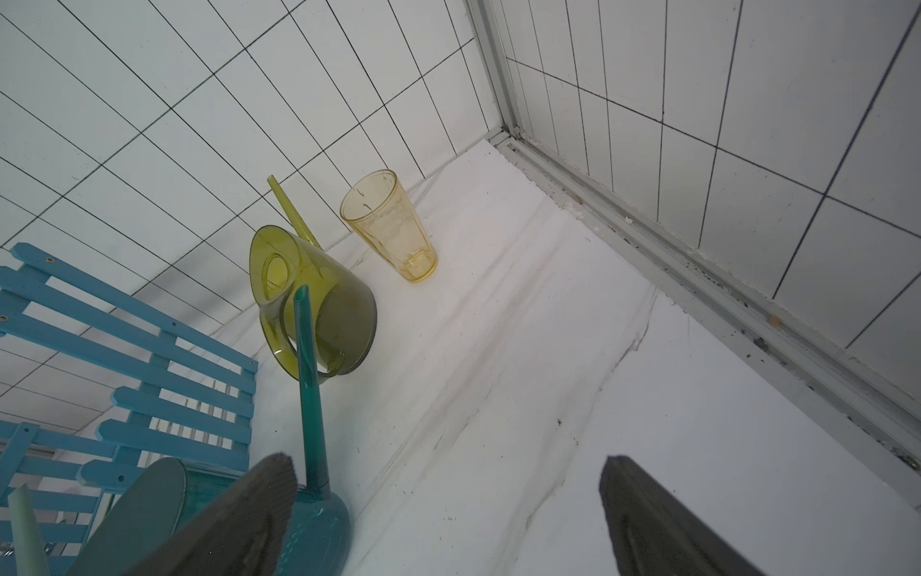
<question>How far are the fingers' ends from the translucent yellow cup at 379,212?</question>
<answer>roughly 31.4 centimeters</answer>
